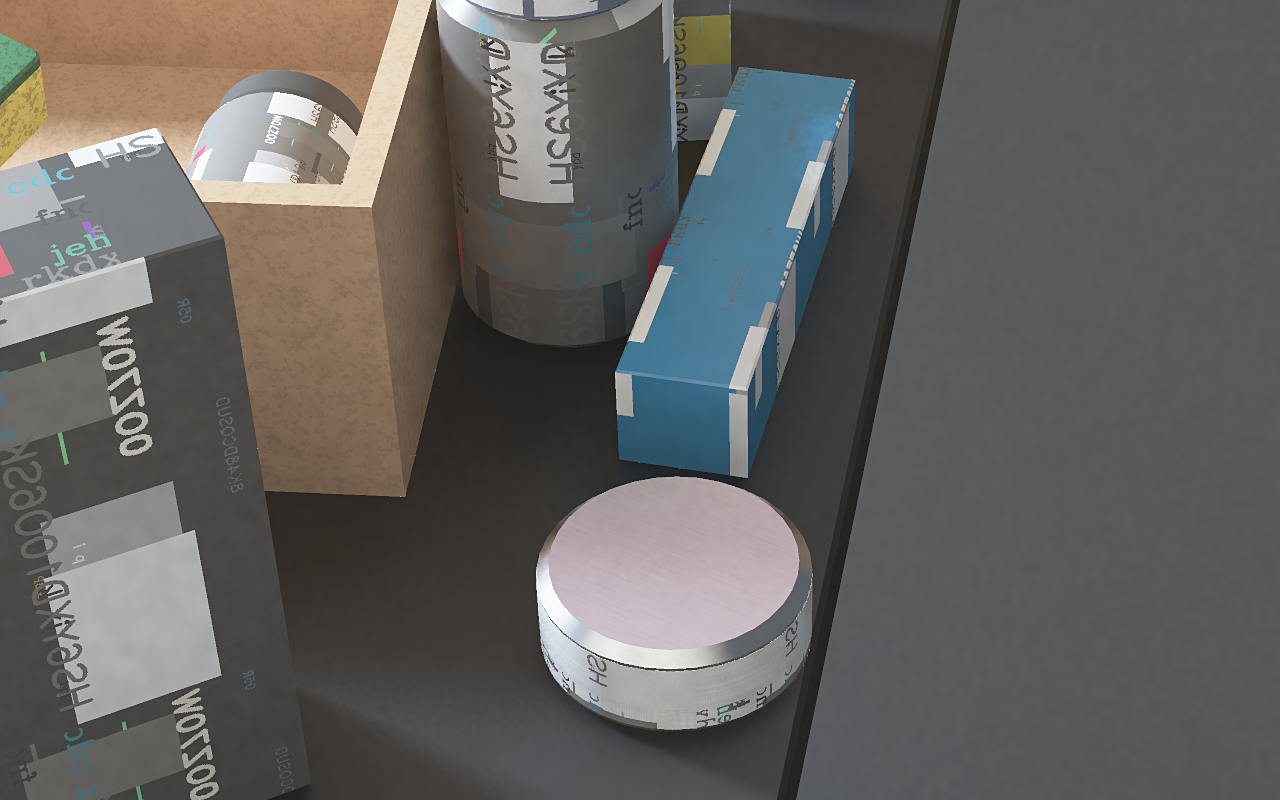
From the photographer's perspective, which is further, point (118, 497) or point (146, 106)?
point (146, 106)

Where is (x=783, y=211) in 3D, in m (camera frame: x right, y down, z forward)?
(0.051, -0.066, 0.977)

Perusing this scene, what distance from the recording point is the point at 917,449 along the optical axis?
1.991m

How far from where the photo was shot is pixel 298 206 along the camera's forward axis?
85.3 centimetres

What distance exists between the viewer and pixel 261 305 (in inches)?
34.64

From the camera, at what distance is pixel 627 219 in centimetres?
95.0

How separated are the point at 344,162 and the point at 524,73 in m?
0.111

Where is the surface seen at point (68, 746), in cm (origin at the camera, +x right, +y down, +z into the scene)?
(-16.0, 9.7, 77.7)

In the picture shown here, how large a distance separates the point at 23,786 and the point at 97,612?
0.063m

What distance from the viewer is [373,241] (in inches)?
33.81

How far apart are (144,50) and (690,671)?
434 millimetres

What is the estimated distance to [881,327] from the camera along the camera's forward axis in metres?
0.991

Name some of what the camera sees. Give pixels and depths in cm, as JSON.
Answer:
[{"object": "box", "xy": [736, 275], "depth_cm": 94.9}]

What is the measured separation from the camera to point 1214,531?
1.915 m

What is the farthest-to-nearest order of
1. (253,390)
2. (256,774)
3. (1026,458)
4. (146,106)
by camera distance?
1. (1026,458)
2. (146,106)
3. (253,390)
4. (256,774)

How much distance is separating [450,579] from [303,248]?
11.9 cm

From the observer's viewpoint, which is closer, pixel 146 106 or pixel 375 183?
pixel 375 183

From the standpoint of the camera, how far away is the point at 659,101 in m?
0.934
